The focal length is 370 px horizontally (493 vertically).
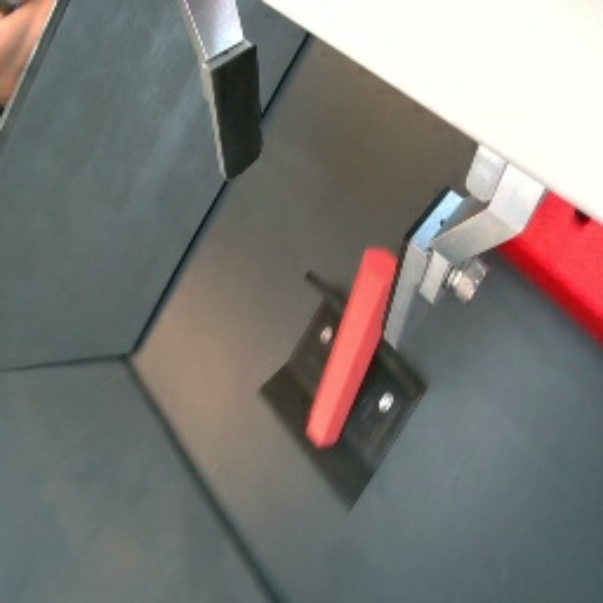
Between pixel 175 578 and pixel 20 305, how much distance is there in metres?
0.295

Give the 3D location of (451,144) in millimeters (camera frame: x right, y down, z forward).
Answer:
(152, -114, 354)

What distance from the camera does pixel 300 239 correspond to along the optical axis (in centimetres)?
40.4

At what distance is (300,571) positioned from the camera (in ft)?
1.213

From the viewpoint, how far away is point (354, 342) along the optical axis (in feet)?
0.920

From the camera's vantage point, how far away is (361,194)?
0.383 meters

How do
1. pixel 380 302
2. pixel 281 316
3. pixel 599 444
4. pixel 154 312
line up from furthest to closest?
pixel 154 312 > pixel 281 316 > pixel 599 444 > pixel 380 302

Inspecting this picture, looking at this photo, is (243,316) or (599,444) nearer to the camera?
(599,444)

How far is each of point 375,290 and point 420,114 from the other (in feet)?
0.623

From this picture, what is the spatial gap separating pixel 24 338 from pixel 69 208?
13.6cm

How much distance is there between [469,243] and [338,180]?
308 mm

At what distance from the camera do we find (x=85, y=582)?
0.351 metres

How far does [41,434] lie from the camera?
1.349ft

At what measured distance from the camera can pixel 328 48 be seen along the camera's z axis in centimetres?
41.2

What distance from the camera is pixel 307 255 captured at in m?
0.399

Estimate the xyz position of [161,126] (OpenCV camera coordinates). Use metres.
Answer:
(-0.149, -0.148, 0.410)

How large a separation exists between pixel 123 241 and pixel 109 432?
169mm

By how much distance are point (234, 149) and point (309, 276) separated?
0.553 feet

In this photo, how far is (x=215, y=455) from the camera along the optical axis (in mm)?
418

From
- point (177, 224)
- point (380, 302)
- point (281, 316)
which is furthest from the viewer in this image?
point (177, 224)

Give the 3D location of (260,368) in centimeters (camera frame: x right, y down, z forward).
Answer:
(-3.8, 5.6, 40.8)

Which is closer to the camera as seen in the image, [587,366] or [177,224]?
[587,366]
